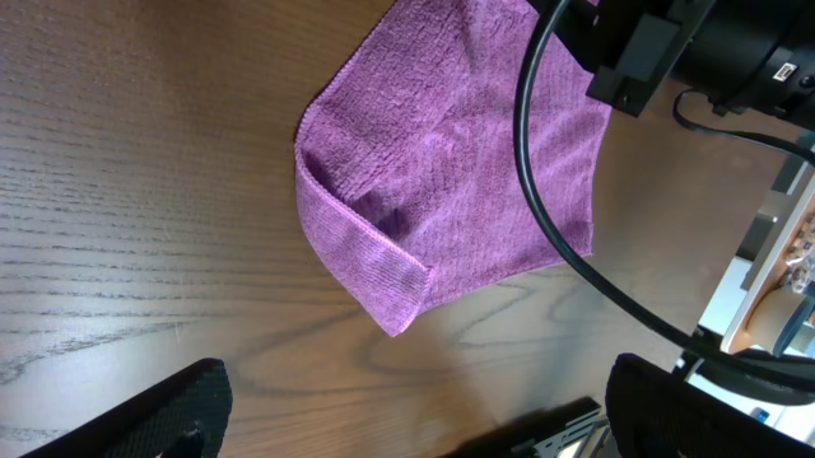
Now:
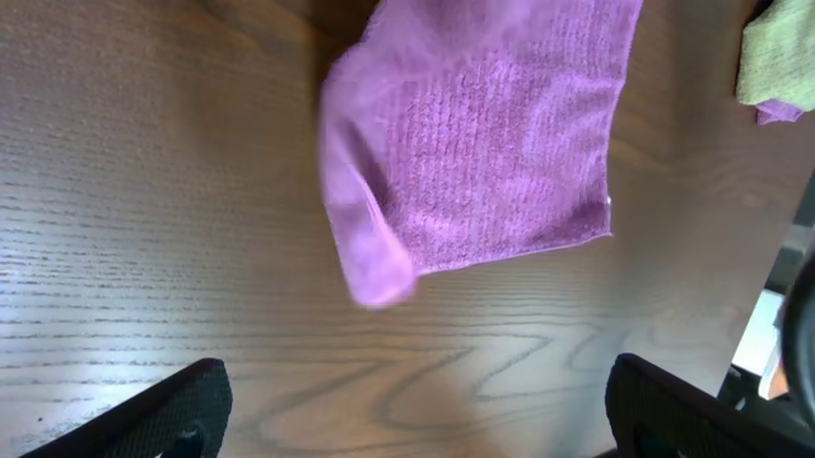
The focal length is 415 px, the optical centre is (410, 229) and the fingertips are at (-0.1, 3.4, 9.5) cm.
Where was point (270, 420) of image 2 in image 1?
[248, 360]
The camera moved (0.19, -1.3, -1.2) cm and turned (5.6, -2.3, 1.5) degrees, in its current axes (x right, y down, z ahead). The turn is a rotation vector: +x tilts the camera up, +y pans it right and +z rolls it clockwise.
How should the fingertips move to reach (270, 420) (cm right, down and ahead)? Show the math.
In image 1: (248, 360)
Lens distortion: small
Without the rotation = (248, 360) rotated by (-5.6, 2.3, -1.5) degrees = (265, 408)
Parallax in y = 408 - 420 = -12 px
Pixels from centre = 408 - 229 = 179 px
Depth = (focal length * move down - pixels from centre * move ahead) / parallax = (415 * (-1.3) - 179 * (-1.2)) / (-12) = (-539.5 - (-214.8)) / (-12) = -324.7 / (-12) = 27.1 cm
Right of the camera = (x - centre x) * depth / focal length = (270 - 410) * 27.1 / 415 = -9.1 cm
Down from the camera = (y - centre y) * depth / focal length = (420 - 229) * 27.1 / 415 = 12.5 cm
From the fingertips = (right, down, depth) - fingertips = (-9.1, 12.5, 27.1) - (-0.1, 3.4, 9.5) = (-9.0, 9.1, 17.6) cm
Between the fingers? no
